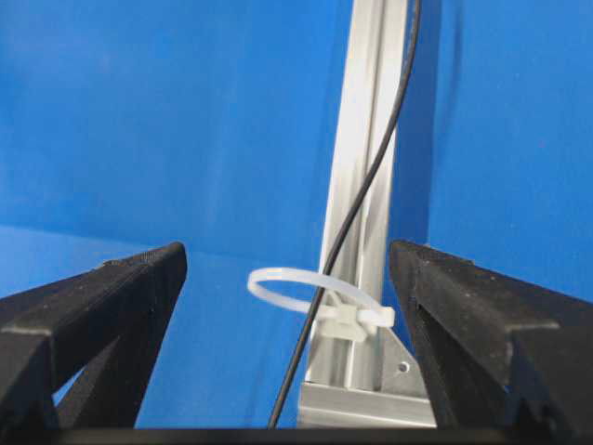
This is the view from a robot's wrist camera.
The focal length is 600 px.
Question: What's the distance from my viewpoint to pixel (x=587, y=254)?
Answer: 303 mm.

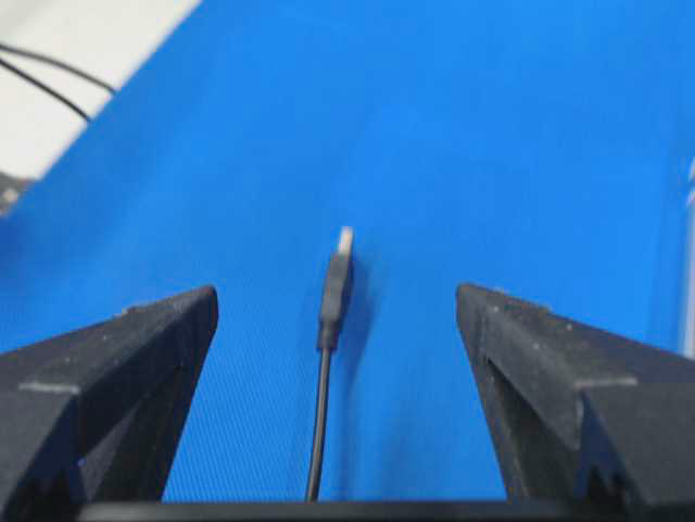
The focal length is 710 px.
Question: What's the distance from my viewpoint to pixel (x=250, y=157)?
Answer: 291 mm.

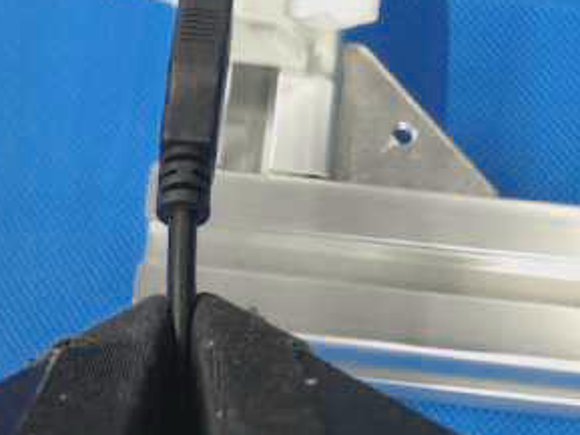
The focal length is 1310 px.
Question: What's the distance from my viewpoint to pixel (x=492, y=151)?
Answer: 260 mm.

